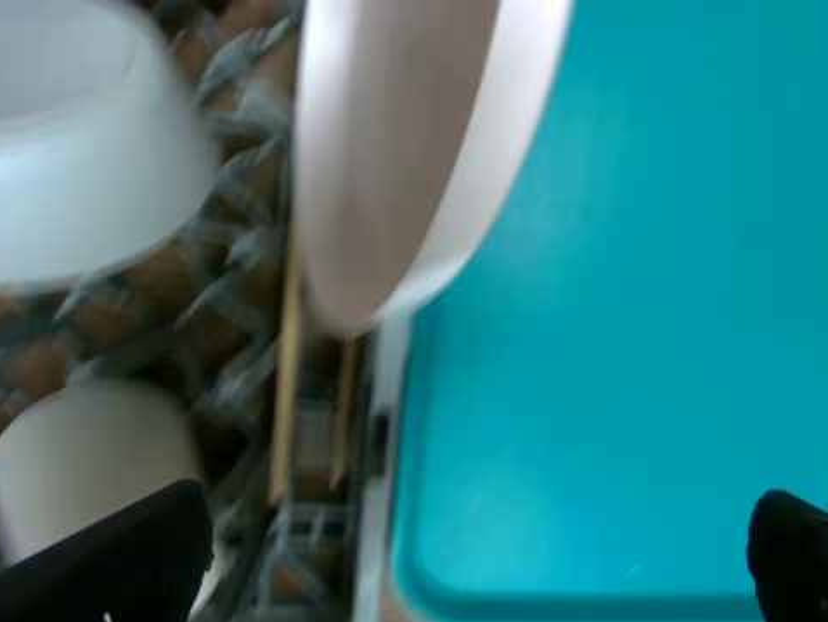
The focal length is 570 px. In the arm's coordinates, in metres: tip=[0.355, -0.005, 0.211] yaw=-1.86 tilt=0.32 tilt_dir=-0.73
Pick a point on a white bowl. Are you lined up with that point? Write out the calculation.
White bowl: at (75, 158)
Where the gripper would land: (424, 310)
Error right in the picture ≈ -0.109 m
Error up in the picture ≈ 0.066 m
Picture right, in the arm's axes = (cos(yaw), sin(yaw)) = (cos(-1.86), sin(-1.86)) = (-0.285, -0.958)
Picture up, in the arm's axes = (-sin(yaw), cos(yaw)) = (0.958, -0.285)
Move = error right × picture right + error up × picture up = -0.109 × (-0.285, -0.958) + 0.066 × (0.958, -0.285) = (0.094, 0.086) m
Target = tip + move = (0.355, -0.005) + (0.094, 0.086) = (0.449, 0.081) m
Distance to move = √(0.094² + 0.086²) = 0.127 m
Lined up (within 0.02 m)? 0.127 ≥ 0.02, so no
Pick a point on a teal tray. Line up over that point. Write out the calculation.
Teal tray: at (664, 335)
Where the gripper would land: (424, 310)
Error right in the picture ≈ 0.142 m
Error up in the picture ≈ -0.016 m
Picture right, in the arm's axes = (cos(yaw), sin(yaw)) = (cos(-1.86), sin(-1.86)) = (-0.285, -0.958)
Picture up, in the arm's axes = (-sin(yaw), cos(yaw)) = (0.958, -0.285)
Move = error right × picture right + error up × picture up = 0.142 × (-0.285, -0.958) + (-0.016) × (0.958, -0.285) = (-0.056, -0.131) m
Target = tip + move = (0.355, -0.005) + (-0.056, -0.131) = (0.299, -0.136) m
Distance to move = √((-0.056)² + (-0.131)²) = 0.142 m
Lined up to begin with (within 0.02 m)? 0.142 ≥ 0.02, so no
